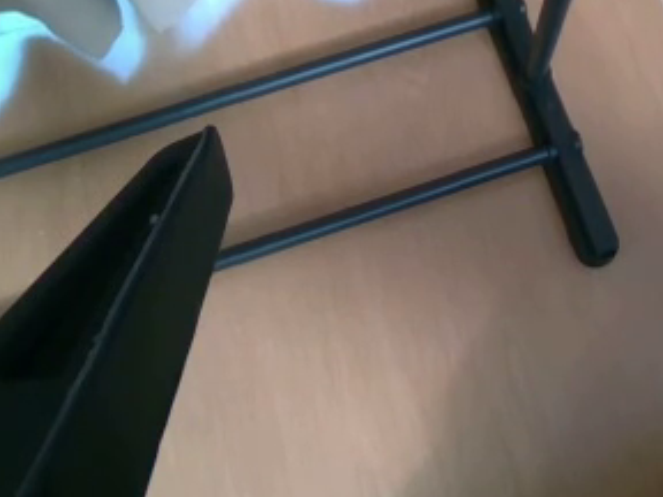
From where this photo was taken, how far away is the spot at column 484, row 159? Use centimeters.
76.5 centimeters.
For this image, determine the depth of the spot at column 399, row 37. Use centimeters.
79.3 centimeters.
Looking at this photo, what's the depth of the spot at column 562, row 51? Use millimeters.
773 millimeters.
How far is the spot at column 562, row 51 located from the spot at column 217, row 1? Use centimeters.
38.7 centimeters.
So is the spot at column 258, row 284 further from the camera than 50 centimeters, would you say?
Yes.
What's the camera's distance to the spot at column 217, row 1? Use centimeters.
85.0 centimeters.
